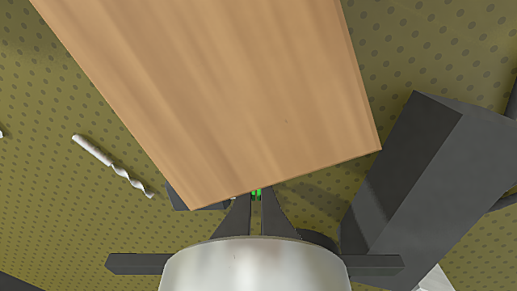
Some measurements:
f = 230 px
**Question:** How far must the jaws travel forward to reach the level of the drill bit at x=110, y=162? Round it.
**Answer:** around 2 cm

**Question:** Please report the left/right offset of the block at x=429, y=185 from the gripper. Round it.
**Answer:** 8 cm right

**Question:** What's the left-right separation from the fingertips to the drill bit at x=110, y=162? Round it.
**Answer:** 10 cm left

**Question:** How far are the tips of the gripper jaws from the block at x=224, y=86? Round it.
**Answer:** around 10 cm

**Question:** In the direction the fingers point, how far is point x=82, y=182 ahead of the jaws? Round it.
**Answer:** around 2 cm

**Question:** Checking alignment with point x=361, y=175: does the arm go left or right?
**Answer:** right

